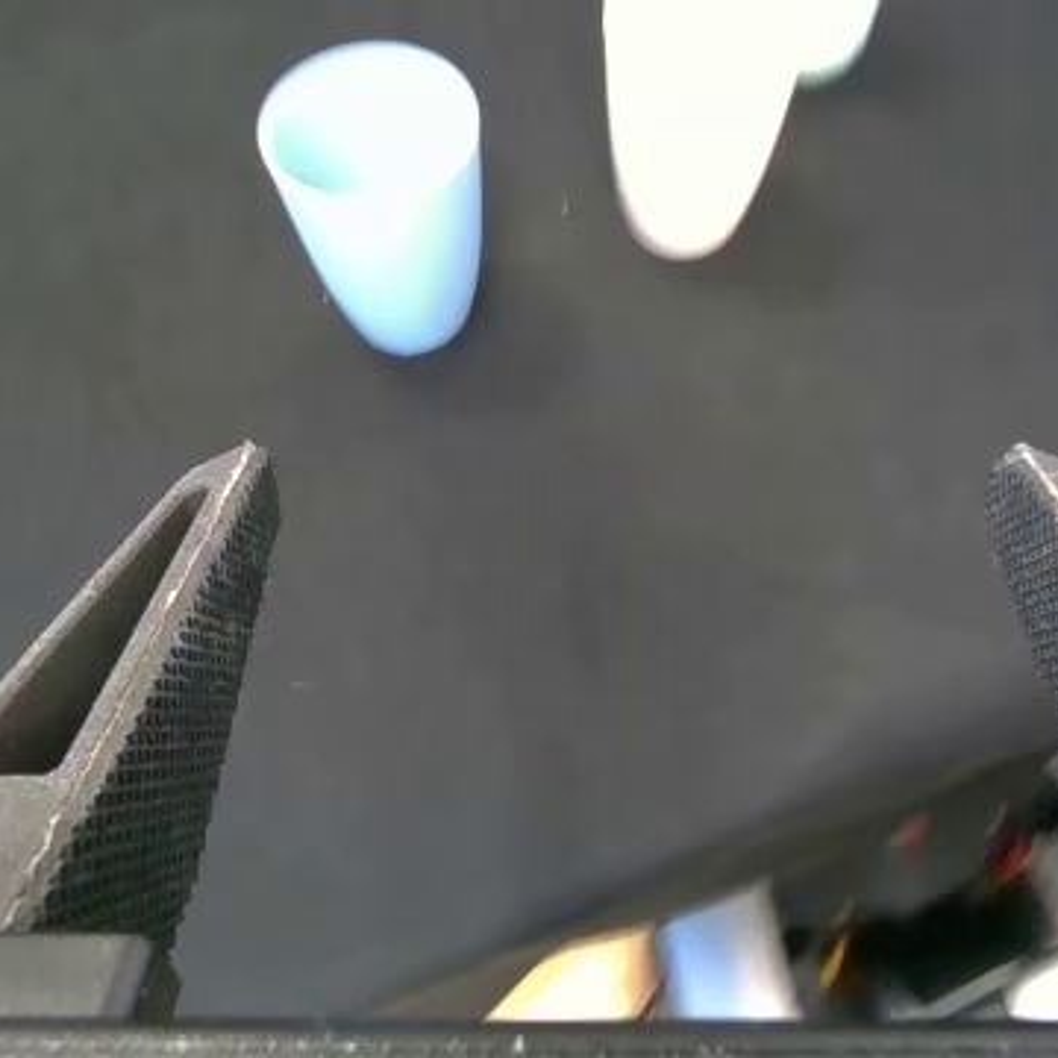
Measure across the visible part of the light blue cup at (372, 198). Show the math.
True size: about 6.9 cm
Edges: (283, 198), (480, 198)
Size in the image = 480 - 283 = 197 px
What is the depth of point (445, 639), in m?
0.357
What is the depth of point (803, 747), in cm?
33.7
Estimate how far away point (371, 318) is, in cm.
38.9
